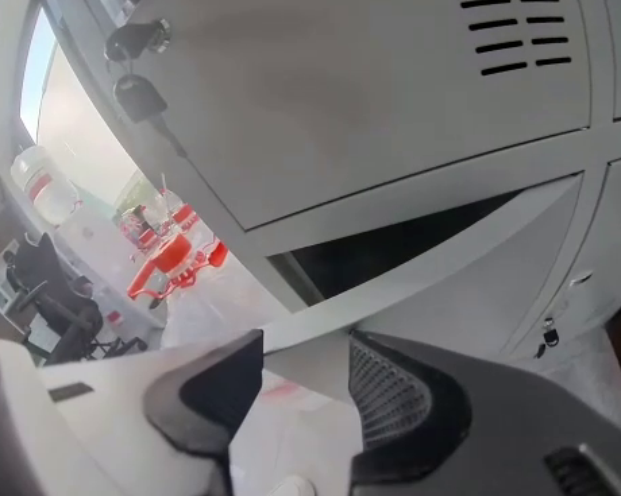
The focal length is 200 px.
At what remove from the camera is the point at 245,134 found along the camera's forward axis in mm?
104

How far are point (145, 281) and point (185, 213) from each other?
1.035 feet

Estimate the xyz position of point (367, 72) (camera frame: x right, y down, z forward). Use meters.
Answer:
(0.027, -0.081, 0.074)

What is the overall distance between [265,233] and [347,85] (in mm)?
115

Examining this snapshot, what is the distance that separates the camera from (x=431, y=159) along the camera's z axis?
0.320 feet

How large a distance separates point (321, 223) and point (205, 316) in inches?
8.76

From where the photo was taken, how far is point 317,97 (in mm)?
86

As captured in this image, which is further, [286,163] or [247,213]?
[247,213]

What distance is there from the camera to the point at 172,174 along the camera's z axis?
0.129 metres

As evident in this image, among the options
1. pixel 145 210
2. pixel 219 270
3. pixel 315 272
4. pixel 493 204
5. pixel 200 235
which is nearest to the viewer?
pixel 493 204

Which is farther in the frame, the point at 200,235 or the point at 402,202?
the point at 200,235

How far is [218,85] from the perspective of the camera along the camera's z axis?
8.5 cm

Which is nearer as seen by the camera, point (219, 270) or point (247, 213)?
point (247, 213)

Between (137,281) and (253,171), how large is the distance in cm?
33.2

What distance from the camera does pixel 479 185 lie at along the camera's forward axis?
0.100m

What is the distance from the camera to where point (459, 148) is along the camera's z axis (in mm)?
90

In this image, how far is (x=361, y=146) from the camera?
0.100 meters

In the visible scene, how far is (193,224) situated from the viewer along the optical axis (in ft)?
1.769

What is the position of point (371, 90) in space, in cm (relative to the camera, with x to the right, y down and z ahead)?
(3.0, -7.5, 8.0)

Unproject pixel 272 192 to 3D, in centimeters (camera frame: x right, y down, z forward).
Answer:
(-2.5, -3.7, 13.0)

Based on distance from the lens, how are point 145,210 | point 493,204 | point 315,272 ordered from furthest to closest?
point 145,210
point 315,272
point 493,204

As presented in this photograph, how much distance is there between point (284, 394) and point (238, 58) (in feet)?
1.570

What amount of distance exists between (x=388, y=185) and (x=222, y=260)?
7.97 inches
